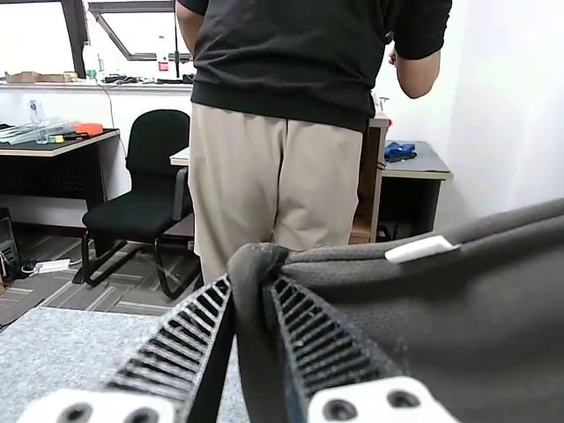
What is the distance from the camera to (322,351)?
0.091m

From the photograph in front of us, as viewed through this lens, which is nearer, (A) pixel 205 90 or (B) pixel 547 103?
(A) pixel 205 90

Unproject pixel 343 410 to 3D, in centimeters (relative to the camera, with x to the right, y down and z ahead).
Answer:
(1.3, 3.7, 7.3)

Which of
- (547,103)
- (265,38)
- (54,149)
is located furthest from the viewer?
(54,149)

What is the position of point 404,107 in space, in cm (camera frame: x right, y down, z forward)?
(57.8, -44.0, 174.0)

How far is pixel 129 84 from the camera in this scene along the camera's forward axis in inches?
85.41

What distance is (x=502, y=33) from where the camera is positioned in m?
1.285

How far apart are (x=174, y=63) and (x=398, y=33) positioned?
5.887ft

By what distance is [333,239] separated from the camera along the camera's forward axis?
0.677m

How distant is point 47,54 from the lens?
7.530ft

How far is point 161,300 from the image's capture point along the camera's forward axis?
187.6 cm

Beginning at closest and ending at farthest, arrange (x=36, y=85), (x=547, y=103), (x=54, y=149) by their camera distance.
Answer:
1. (x=547, y=103)
2. (x=54, y=149)
3. (x=36, y=85)

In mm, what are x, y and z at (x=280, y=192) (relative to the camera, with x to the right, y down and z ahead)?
(14, -26, 647)

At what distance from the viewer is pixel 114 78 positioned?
87.14 inches

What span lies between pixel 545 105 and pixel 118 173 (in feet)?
6.885

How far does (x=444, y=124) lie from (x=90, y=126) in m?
1.767

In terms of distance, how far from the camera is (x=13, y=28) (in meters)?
2.262

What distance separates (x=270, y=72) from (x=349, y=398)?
55.4 cm

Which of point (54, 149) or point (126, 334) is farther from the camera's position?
point (54, 149)

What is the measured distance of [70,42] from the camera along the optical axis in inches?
87.97

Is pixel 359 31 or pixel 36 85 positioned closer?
pixel 359 31

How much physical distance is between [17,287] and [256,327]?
93.52 inches

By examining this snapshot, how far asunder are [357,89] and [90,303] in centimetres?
173.1
